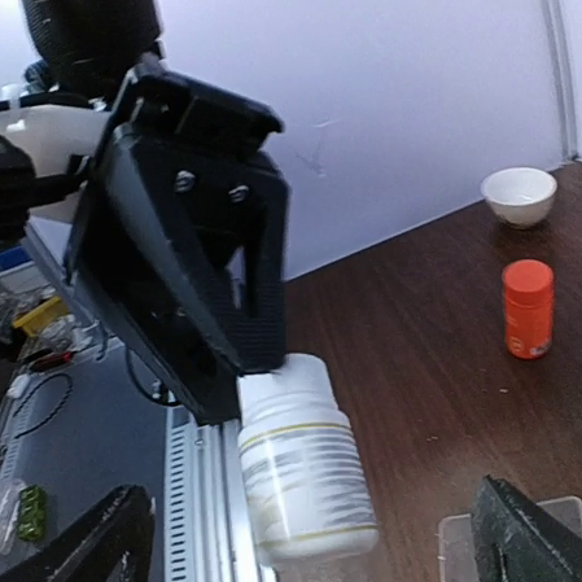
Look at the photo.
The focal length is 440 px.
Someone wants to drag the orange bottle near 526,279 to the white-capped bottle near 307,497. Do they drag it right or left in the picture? left
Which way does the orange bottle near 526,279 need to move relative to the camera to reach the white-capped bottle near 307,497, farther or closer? closer
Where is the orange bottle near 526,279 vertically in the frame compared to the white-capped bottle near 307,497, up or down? up
